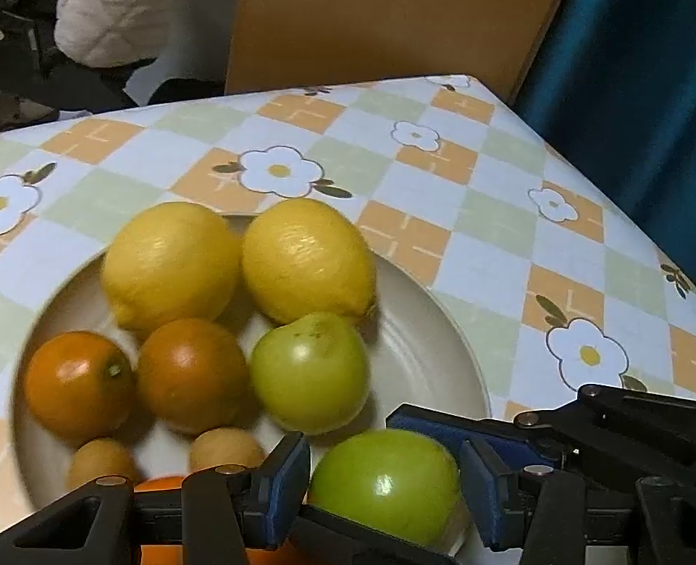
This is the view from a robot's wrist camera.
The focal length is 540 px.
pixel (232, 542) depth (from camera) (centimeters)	7.7
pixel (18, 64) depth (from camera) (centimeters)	81.0
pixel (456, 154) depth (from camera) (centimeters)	40.6
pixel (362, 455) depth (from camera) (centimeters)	15.0
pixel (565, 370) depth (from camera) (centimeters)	28.1
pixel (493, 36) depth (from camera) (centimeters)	51.4
